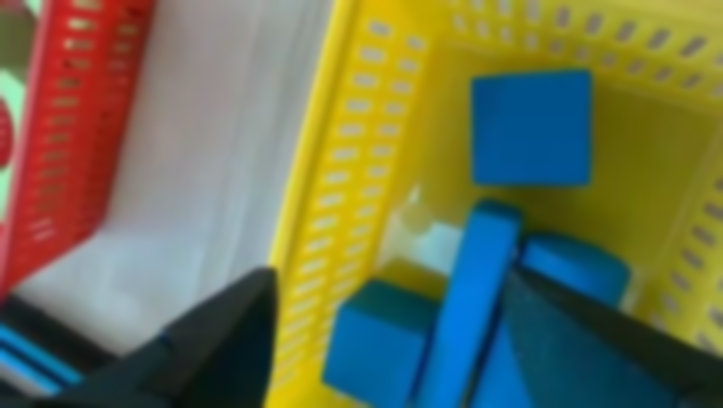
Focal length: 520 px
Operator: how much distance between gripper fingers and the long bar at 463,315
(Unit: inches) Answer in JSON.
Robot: {"answer_in": 2.1}
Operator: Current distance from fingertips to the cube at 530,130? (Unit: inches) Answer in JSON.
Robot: {"answer_in": 2.4}
